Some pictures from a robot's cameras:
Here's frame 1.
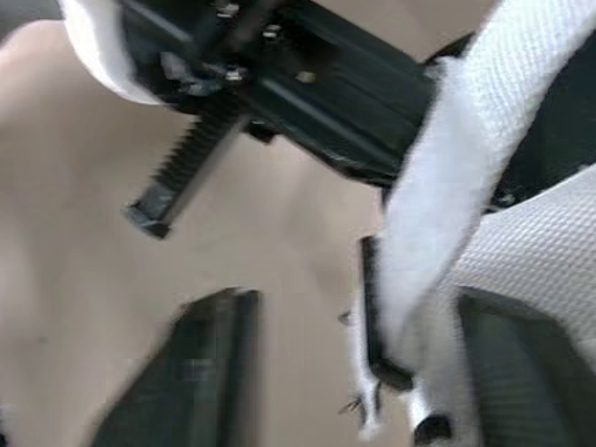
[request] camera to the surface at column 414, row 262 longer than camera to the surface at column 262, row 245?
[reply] no
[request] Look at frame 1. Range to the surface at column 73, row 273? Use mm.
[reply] 231
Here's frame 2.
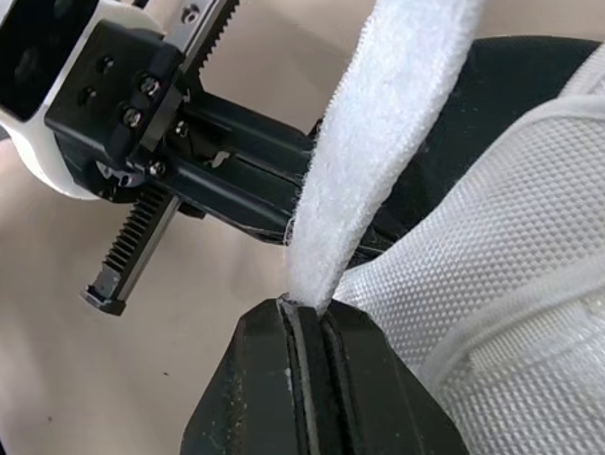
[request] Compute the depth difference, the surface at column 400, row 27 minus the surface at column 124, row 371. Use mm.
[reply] -146
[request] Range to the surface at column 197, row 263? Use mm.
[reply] 205
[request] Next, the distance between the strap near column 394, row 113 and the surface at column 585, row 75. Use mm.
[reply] 61
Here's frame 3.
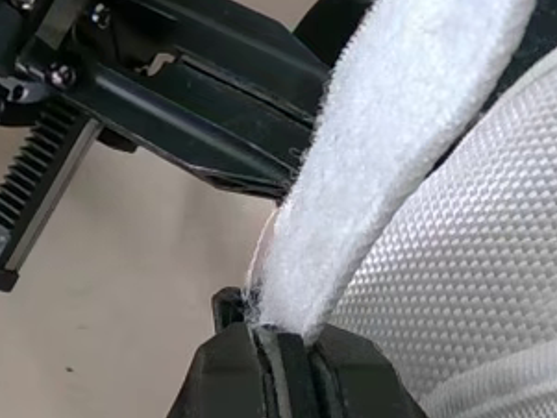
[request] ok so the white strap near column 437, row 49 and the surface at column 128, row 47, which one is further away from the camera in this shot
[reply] surface at column 128, row 47
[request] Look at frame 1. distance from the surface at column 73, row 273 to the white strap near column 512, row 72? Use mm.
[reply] 209
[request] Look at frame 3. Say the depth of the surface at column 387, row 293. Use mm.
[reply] 106
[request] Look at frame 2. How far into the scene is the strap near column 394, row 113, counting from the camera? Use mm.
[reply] 72
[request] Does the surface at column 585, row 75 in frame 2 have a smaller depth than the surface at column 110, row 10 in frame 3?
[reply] yes
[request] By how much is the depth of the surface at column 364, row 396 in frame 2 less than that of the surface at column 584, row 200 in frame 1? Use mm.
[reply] 33
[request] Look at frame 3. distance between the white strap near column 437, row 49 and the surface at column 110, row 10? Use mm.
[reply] 89
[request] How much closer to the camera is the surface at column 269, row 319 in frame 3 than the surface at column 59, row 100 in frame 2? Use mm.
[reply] 50
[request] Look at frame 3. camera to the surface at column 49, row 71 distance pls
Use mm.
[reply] 135
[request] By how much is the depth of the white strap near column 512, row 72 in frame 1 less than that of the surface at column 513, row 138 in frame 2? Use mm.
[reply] 38
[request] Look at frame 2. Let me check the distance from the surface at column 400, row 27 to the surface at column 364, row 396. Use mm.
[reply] 47
